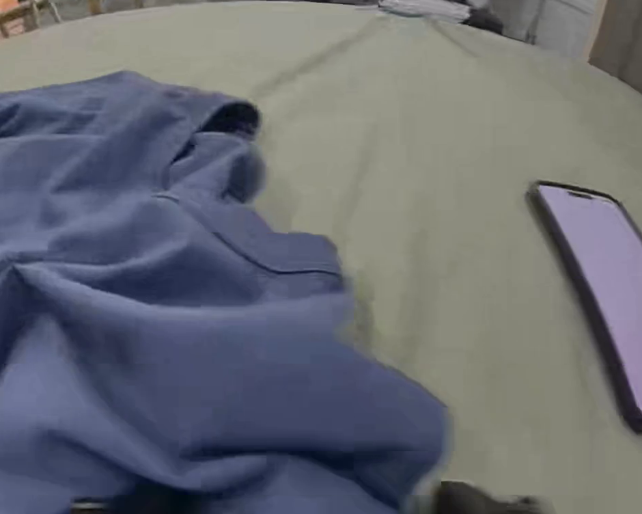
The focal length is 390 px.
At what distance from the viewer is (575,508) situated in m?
0.10

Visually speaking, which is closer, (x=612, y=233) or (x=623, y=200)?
(x=612, y=233)

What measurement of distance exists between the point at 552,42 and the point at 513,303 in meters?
3.04

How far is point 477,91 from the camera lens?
1.122 feet

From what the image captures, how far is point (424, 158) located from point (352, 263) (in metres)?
0.11

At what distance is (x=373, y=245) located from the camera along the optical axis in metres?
0.17

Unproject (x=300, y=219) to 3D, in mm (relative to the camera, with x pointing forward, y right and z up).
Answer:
(181, -9, 18)

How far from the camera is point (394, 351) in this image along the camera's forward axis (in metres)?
0.14

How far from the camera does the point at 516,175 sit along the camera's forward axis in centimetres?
23.6

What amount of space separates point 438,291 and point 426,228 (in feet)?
0.13

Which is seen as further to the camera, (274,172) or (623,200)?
(623,200)

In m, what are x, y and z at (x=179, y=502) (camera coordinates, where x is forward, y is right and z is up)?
(0.080, -0.036, -0.061)

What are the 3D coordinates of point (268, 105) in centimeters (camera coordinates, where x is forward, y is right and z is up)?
(26.5, -3.7, 10.9)

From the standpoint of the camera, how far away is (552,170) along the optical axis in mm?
249

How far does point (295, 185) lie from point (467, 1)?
2314 millimetres

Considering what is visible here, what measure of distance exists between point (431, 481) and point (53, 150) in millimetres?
214

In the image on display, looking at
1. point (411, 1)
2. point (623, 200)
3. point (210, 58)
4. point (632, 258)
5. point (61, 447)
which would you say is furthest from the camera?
point (411, 1)

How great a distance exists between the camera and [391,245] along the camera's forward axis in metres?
0.17

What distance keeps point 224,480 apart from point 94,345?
5.2cm

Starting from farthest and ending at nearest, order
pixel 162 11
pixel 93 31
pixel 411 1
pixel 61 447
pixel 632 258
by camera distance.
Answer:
pixel 411 1
pixel 162 11
pixel 93 31
pixel 632 258
pixel 61 447

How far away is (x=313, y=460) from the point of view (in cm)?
9.1

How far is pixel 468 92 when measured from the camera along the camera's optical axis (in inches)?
13.21

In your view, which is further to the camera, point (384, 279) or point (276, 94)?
point (276, 94)
